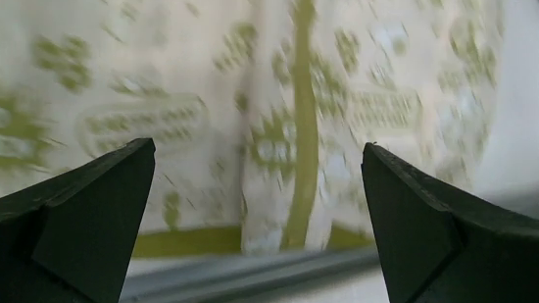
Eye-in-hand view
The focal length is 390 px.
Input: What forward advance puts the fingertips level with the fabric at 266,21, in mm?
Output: 127 mm.
